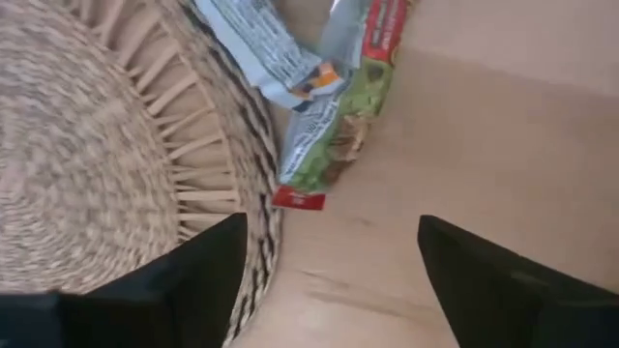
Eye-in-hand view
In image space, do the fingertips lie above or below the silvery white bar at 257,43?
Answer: Below.
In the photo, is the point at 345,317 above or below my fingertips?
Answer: Below.
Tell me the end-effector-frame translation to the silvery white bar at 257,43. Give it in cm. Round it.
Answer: Left by 3 centimetres, up by 6 centimetres and forward by 4 centimetres.
